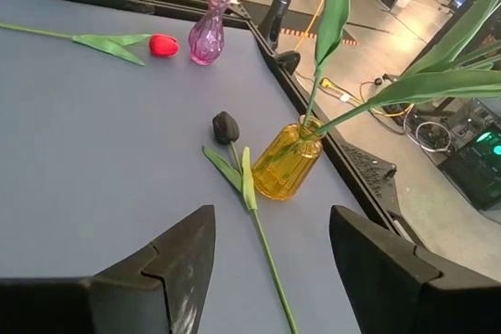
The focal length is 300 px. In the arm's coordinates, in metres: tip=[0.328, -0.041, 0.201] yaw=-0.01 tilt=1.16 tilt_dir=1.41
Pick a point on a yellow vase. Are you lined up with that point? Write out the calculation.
Yellow vase: at (282, 167)
Going straight down, the gripper lands: below the picture
Error right in the picture ≈ 0.088 m
Error up in the picture ≈ 0.199 m
Picture right, in the arm's axes = (cos(yaw), sin(yaw)) = (cos(-0.01), sin(-0.01)) = (1.000, -0.010)
Picture up, in the arm's axes = (-sin(yaw), cos(yaw)) = (0.010, 1.000)
Move = error right * picture right + error up * picture up = 0.088 * (1.000, -0.010) + 0.199 * (0.010, 1.000) = (0.090, 0.198) m
New position = tip + move = (0.328, -0.041) + (0.090, 0.198) = (0.418, 0.157) m
Distance to move = sqrt(0.090^2 + 0.198^2) = 0.217 m
Lined up (within 0.02 m)? 0.217 >= 0.02, so no
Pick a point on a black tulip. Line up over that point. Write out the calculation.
Black tulip: at (226, 133)
Going straight down, the gripper lands: below the picture
Error right in the picture ≈ 0.017 m
Error up in the picture ≈ 0.258 m
Picture right, in the arm's axes = (cos(yaw), sin(yaw)) = (cos(-0.01), sin(-0.01)) = (1.000, -0.010)
Picture up, in the arm's axes = (-sin(yaw), cos(yaw)) = (0.010, 1.000)
Move = error right * picture right + error up * picture up = 0.017 * (1.000, -0.010) + 0.258 * (0.010, 1.000) = (0.020, 0.258) m
New position = tip + move = (0.328, -0.041) + (0.020, 0.258) = (0.348, 0.217) m
Distance to move = sqrt(0.020^2 + 0.258^2) = 0.259 m
Lined up already (within 0.02 m)? 0.259 >= 0.02, so no
